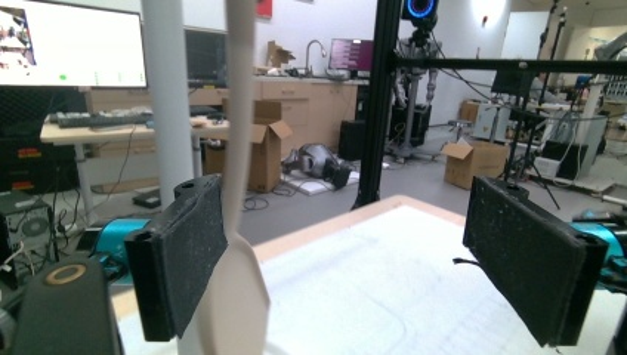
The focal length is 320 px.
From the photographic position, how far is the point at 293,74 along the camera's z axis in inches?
125.50

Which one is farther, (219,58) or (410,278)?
(219,58)

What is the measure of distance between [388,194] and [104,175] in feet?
6.27

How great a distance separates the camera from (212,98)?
2503 millimetres

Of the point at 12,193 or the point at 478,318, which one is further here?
the point at 12,193

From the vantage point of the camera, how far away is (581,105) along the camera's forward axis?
10.721 feet

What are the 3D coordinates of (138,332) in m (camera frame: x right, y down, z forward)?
(-0.197, 0.173, 0.357)

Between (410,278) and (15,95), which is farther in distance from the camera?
(15,95)

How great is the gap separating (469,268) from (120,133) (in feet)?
4.41

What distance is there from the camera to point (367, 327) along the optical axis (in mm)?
385

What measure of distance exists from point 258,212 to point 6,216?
1.21 meters

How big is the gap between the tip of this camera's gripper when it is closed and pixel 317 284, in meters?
0.37

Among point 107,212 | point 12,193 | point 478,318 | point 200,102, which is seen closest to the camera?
point 478,318

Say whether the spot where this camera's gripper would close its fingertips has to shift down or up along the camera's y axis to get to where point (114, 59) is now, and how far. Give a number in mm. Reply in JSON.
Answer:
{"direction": "up", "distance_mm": 558}

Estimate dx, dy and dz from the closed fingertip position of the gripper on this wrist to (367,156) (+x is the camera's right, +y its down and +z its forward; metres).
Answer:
(0.250, -0.111, 1.444)

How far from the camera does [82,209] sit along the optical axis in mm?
1948

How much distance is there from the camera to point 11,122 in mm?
2139

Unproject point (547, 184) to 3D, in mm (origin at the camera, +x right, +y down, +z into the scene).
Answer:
(2225, 63, 3027)

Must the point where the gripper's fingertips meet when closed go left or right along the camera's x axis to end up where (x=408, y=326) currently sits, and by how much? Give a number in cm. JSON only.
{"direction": "right", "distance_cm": 10.7}

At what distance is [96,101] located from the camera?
6.829ft

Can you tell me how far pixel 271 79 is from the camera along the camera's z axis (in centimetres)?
287.0

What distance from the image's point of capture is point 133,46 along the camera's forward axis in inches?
59.49

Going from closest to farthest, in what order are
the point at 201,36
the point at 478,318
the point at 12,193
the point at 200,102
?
the point at 478,318 < the point at 12,193 < the point at 201,36 < the point at 200,102

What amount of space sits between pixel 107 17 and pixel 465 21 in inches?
183.97

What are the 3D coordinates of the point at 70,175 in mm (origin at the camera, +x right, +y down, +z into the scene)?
(-1728, -16, 2260)

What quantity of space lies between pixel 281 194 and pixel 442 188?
139.3cm

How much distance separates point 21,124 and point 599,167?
526.8 cm
